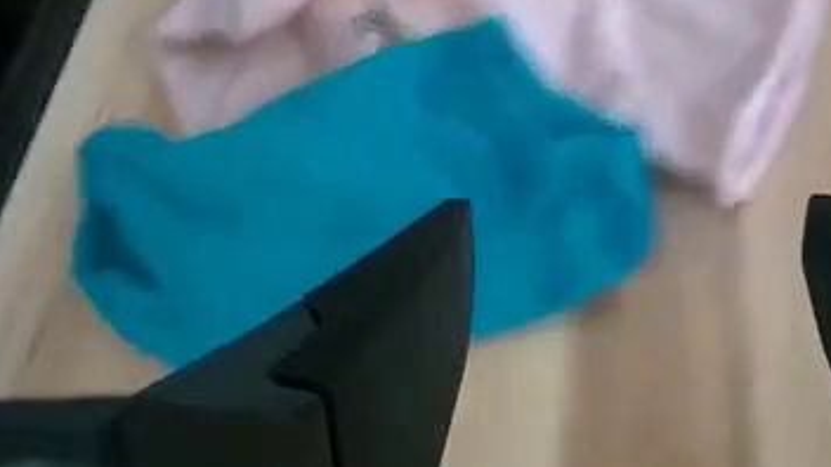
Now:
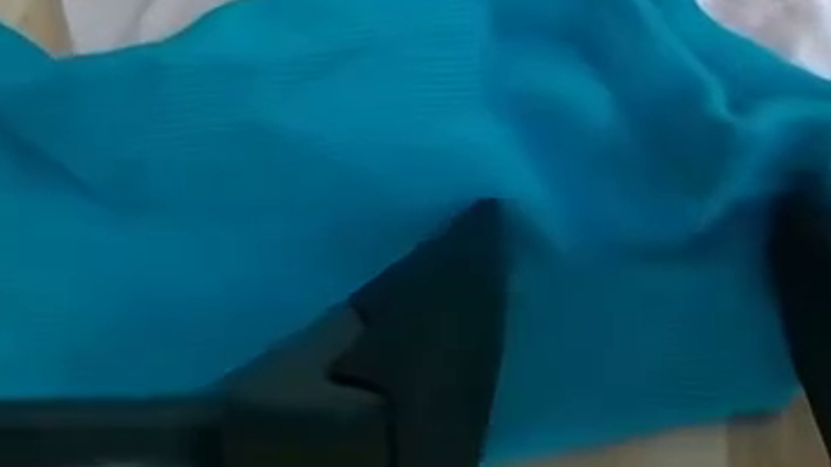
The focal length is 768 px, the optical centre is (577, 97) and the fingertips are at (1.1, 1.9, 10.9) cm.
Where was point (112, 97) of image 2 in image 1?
[210, 160]
